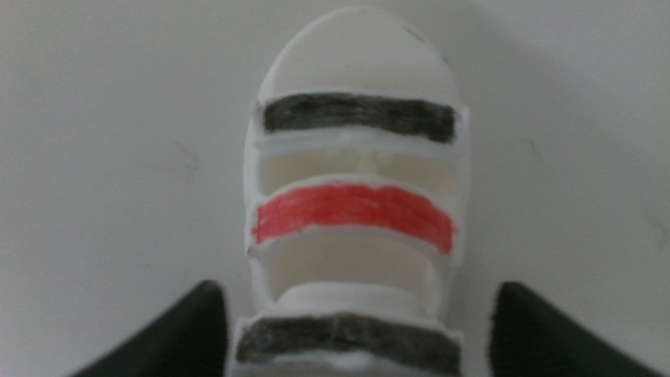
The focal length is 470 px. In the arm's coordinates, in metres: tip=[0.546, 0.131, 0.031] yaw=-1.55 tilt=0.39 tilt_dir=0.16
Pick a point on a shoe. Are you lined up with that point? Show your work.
Shoe: at (355, 211)
Going straight down, the gripper lands at: (361, 313)
Gap right in the image: about 0.000 m
Gap up in the image: about 0.026 m
Image right, in the arm's axes = (cos(yaw), sin(yaw)) = (cos(-1.55), sin(-1.55)) = (0.021, -1.000)
Image up, in the arm's axes = (-sin(yaw), cos(yaw)) = (1.000, 0.021)
Move = gap right * image right + gap up * image up = 0.000 * (0.021, -1.000) + 0.026 * (1.000, 0.021) = (0.026, 0.001) m
New position = tip + move = (0.546, 0.131) + (0.026, 0.001) = (0.572, 0.132) m
Distance to move = sqrt(0.026^2 + 0.001^2) = 0.026 m
Lined up (within 0.02 m)? 0.026 >= 0.02, so no
